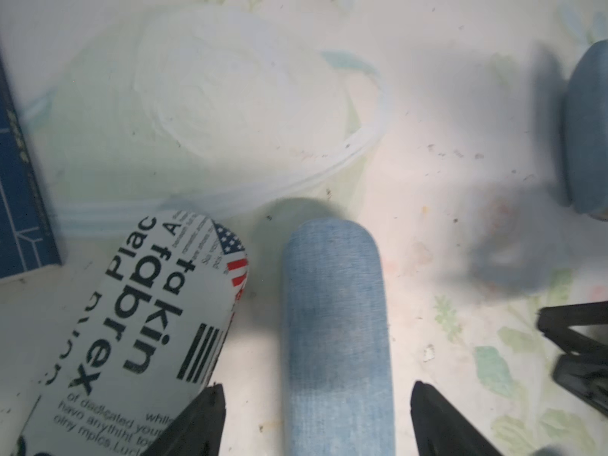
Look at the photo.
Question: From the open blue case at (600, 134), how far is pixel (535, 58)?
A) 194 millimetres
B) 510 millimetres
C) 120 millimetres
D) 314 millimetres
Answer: C)

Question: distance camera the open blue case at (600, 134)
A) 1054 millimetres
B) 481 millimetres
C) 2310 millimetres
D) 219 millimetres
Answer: D)

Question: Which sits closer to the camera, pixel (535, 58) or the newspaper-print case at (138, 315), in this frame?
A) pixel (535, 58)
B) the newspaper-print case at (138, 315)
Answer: B)

